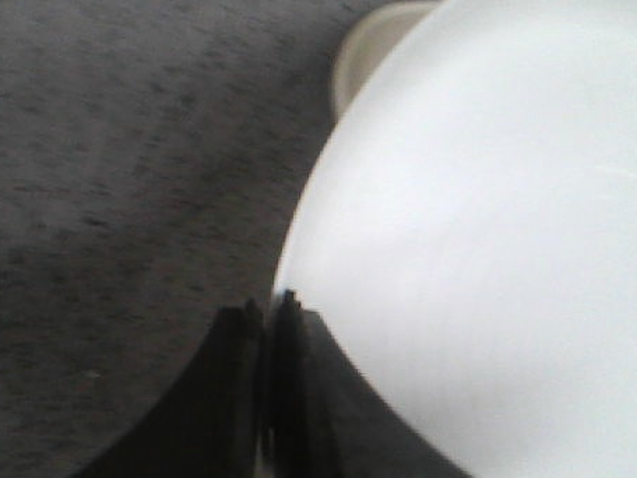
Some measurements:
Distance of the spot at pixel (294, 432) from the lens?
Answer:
93 millimetres
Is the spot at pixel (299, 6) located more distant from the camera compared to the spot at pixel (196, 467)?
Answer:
yes
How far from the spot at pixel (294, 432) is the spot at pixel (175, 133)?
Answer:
156 millimetres
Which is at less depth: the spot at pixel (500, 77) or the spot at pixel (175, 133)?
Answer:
the spot at pixel (500, 77)
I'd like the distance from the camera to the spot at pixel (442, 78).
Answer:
157 millimetres
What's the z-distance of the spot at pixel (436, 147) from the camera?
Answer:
160 millimetres
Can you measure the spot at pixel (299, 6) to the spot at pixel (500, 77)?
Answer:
112 millimetres
